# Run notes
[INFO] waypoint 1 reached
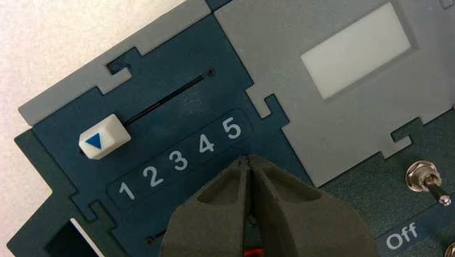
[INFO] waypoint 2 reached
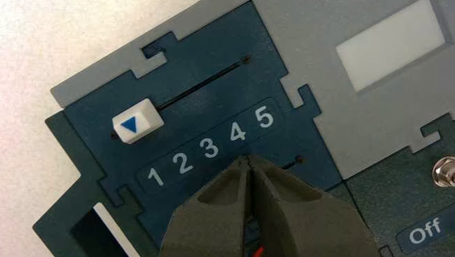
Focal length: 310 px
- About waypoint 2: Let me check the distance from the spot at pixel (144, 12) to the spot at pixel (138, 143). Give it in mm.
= 113
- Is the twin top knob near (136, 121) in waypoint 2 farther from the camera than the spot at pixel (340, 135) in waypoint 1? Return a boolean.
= false
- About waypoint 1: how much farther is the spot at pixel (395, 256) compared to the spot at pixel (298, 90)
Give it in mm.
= 23
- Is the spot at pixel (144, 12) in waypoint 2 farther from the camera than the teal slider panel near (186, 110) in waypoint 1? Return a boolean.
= true
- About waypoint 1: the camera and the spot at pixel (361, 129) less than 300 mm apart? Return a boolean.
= true
